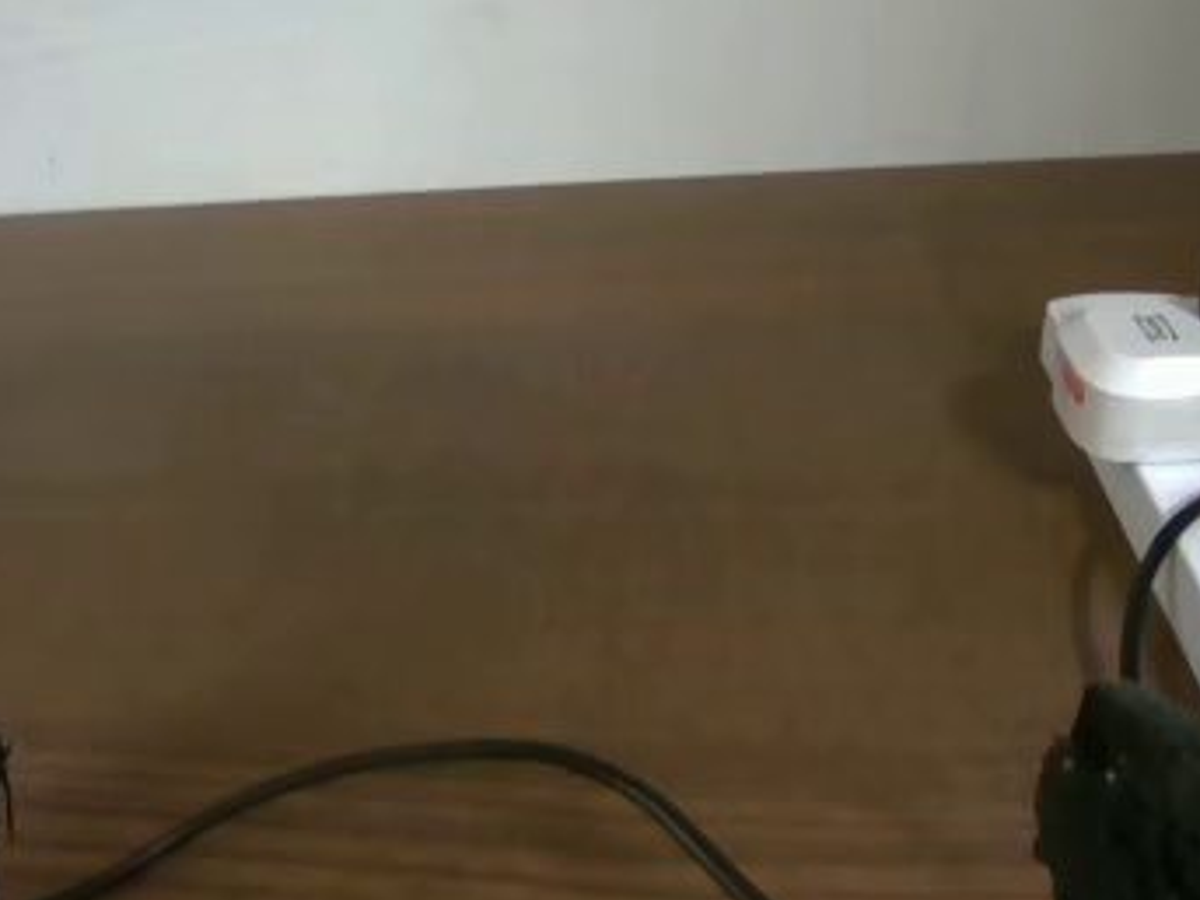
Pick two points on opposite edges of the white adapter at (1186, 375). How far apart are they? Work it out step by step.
Real size ≈ 5.0 cm
Opposite edges: (1186, 299), (1186, 460)
Size in the image = 460 - 299 = 161 px
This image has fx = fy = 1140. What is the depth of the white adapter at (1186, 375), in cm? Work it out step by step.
Distance from the camera = focal length · real size / size in the image = 1140 · 5.0 / 161 = 35.4 cm
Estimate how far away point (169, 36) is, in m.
0.614
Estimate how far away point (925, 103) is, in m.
0.596
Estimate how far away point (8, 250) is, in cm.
63.2
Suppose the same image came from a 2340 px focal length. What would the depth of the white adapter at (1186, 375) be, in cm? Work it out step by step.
Distance from the camera = focal length · real size / size in the image = 2340 · 5.0 / 161 = 72.7 cm
